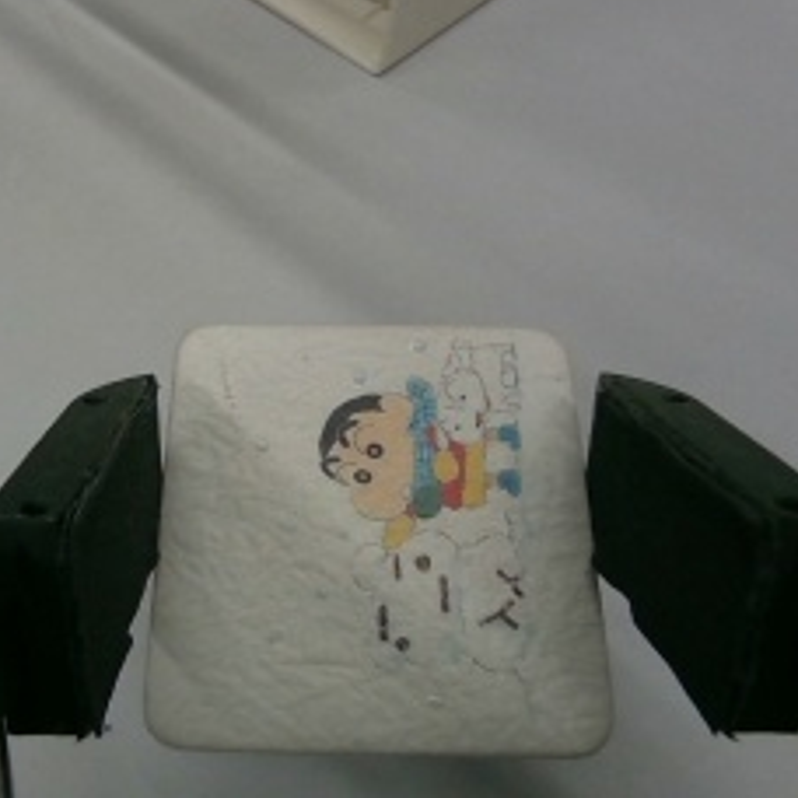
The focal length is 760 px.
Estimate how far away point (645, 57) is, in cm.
20.9
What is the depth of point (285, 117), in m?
0.201
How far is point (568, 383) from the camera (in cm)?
9.3
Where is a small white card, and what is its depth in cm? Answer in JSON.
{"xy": [376, 603], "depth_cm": 8.2}
